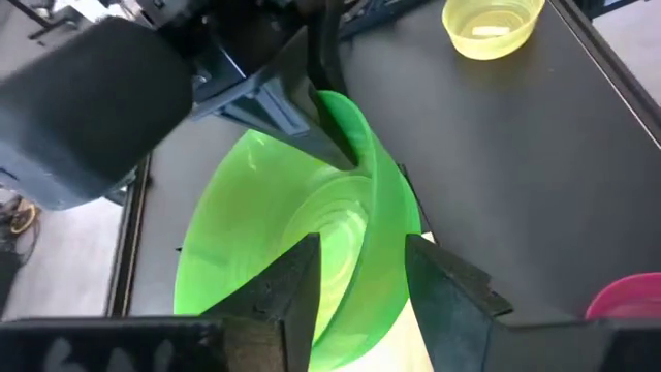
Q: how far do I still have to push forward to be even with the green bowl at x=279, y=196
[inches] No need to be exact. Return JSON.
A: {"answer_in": 3}
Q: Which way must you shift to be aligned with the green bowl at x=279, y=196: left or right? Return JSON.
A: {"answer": "left"}
